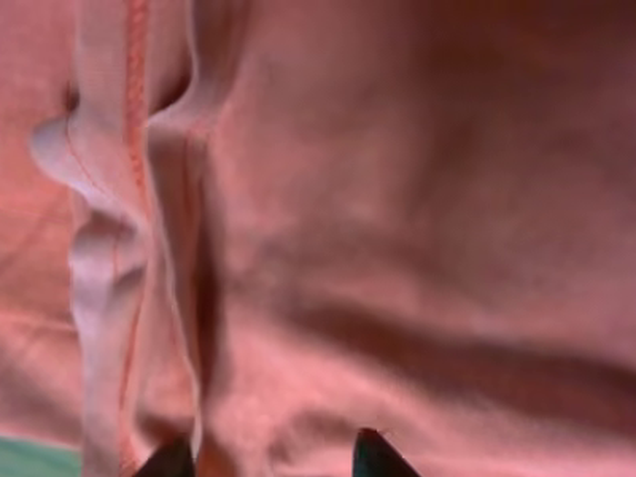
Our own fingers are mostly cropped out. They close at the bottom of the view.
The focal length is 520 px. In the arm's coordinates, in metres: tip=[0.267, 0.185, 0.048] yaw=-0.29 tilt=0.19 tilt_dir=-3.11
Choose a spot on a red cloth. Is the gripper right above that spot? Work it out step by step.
Red cloth: at (428, 205)
Where the gripper would land: (305, 322)
Offset right in the picture ≈ 0.029 m
Offset up in the picture ≈ 0.034 m
Picture right, in the arm's axes = (cos(yaw), sin(yaw)) = (cos(-0.29), sin(-0.29)) = (0.958, -0.286)
Picture up, in the arm's axes = (-sin(yaw), cos(yaw)) = (0.286, 0.958)
Move = offset right * picture right + offset up * picture up = 0.029 * (0.958, -0.286) + 0.034 * (0.286, 0.958) = (0.038, 0.024) m
Target = tip + move = (0.267, 0.185) + (0.038, 0.024) = (0.305, 0.209) m
Length of the move = sqrt(0.038^2 + 0.024^2) = 0.045 m
Lined up (within 0.02 m)? 0.045 >= 0.02, so no
